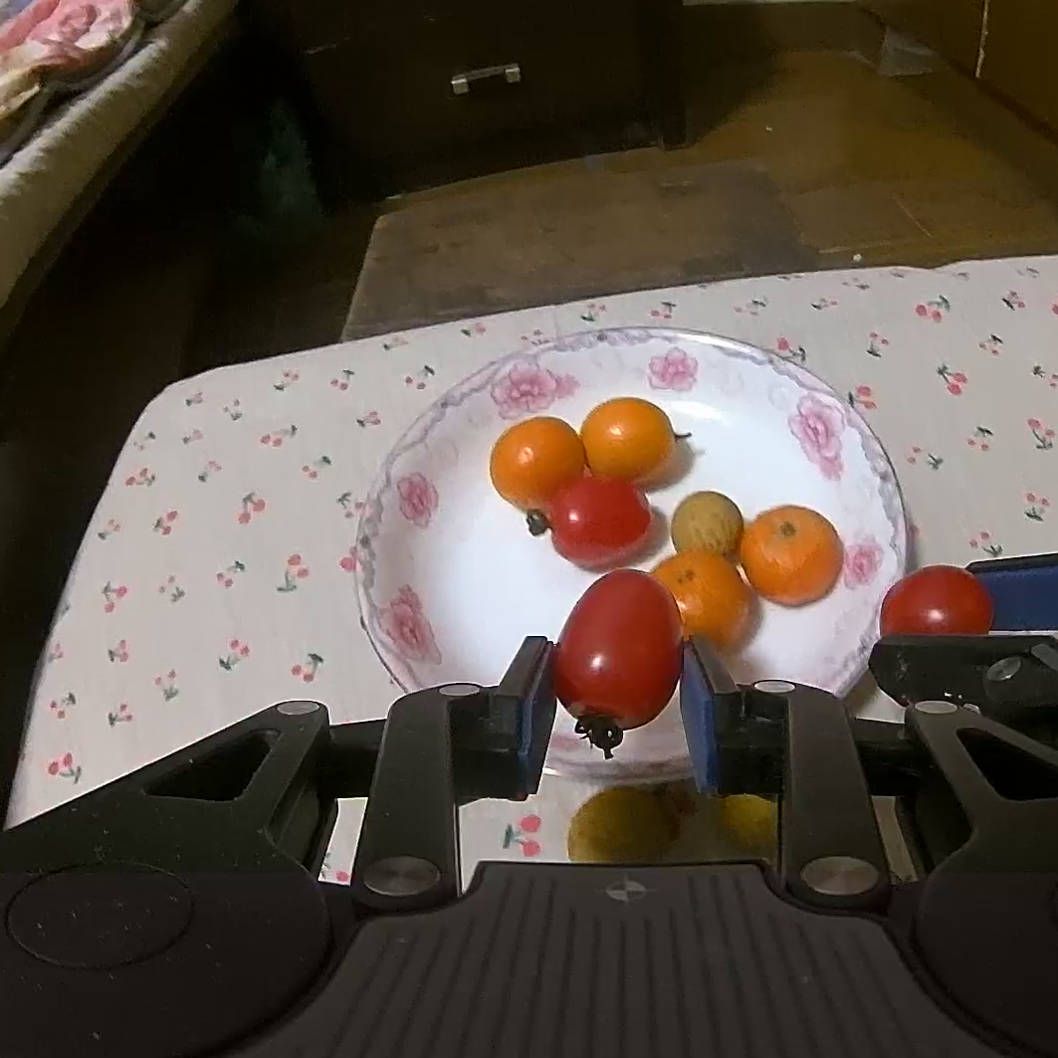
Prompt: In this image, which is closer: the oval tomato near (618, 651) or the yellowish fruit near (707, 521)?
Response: oval tomato

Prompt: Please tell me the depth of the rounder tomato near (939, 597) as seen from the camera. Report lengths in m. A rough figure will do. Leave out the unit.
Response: 0.17

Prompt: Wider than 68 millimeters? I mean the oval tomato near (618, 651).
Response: No

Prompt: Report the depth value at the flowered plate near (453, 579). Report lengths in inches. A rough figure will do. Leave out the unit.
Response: 10

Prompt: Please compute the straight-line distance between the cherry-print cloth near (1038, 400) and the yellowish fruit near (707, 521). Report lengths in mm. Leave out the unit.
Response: 179

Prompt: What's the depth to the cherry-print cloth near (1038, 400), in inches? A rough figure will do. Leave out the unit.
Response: 12

